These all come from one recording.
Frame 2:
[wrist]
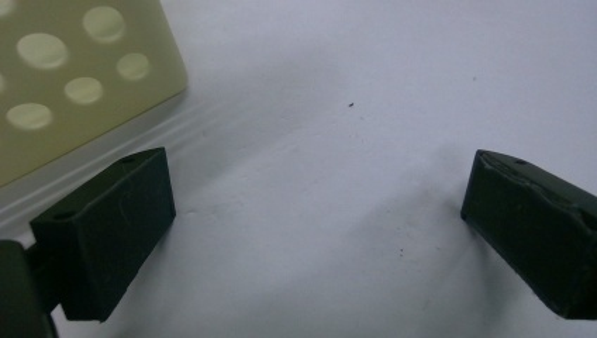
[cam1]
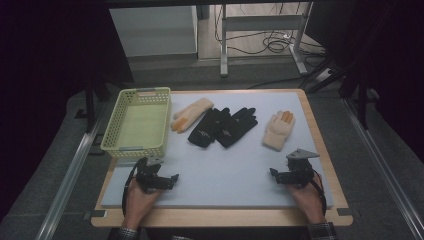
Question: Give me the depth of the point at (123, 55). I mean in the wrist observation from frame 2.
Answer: 8.8 cm

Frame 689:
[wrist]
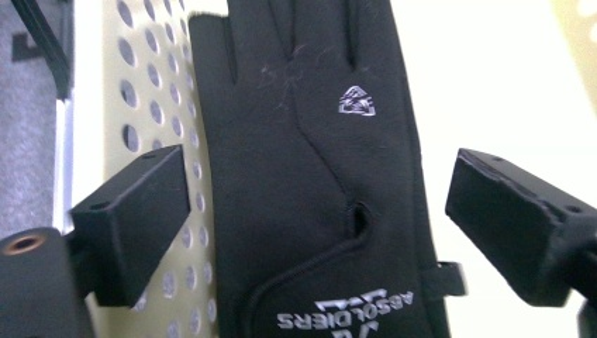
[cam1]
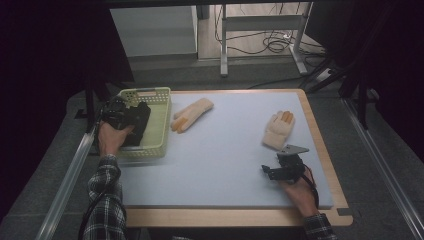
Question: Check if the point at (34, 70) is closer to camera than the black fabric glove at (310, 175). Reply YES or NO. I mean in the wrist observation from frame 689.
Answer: NO

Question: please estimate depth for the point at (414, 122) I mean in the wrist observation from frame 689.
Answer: 12.7 cm

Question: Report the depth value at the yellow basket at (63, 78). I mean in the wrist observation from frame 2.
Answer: 8.3 cm

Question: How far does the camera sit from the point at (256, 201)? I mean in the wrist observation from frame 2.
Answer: 9.7 cm

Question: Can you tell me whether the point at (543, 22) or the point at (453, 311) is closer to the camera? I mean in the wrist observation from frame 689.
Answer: the point at (453, 311)

